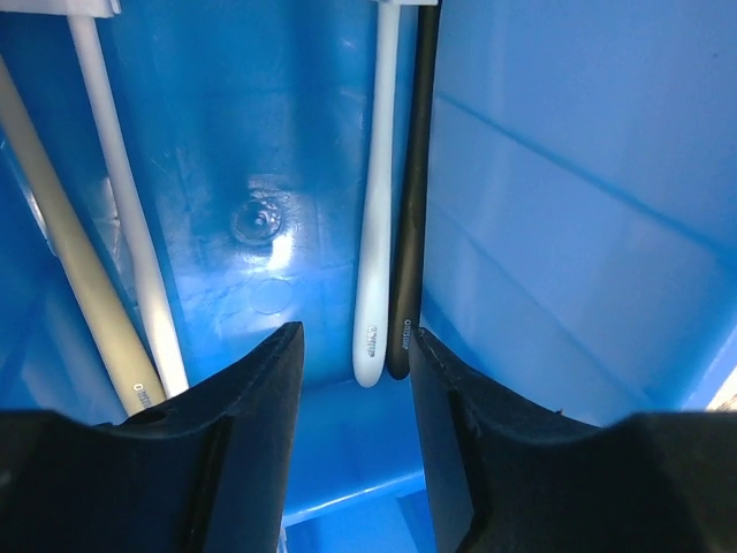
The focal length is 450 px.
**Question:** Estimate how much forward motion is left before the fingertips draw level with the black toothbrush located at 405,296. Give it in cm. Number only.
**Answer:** 3.5

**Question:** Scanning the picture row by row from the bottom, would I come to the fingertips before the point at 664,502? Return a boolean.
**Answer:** False

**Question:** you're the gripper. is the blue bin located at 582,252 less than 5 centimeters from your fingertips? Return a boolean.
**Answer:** False

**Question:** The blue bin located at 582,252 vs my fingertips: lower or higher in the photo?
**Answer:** Higher

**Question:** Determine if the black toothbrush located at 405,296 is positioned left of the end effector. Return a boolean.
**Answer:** False

